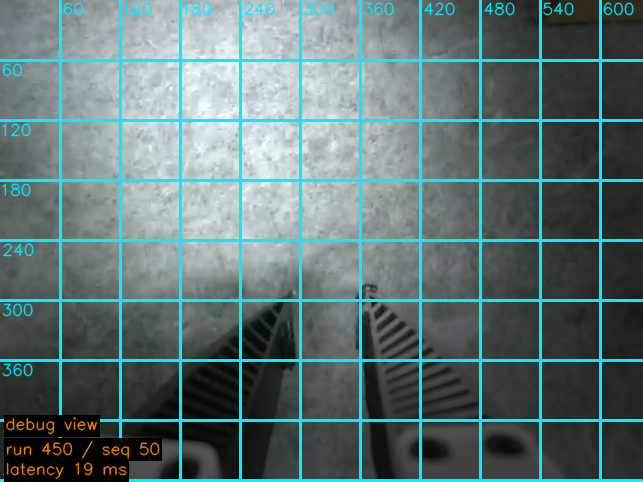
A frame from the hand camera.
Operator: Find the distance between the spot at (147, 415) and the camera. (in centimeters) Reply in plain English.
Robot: About 8.5 centimeters.
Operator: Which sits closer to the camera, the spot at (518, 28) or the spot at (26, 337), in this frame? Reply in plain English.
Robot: The spot at (26, 337).
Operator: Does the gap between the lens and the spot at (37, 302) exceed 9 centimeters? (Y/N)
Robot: Y
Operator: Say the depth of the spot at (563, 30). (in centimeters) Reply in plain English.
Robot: Maybe 18.1 centimeters.
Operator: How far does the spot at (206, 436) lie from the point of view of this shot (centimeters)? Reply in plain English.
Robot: Roughly 8.3 centimeters from the viewpoint.
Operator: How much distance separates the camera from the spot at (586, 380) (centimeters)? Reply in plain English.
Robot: 13.8 centimeters.
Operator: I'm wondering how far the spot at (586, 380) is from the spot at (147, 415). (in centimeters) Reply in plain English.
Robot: Roughly 12.5 centimeters.
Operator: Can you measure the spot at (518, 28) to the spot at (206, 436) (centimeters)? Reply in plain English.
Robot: Looks like 18.5 centimeters.
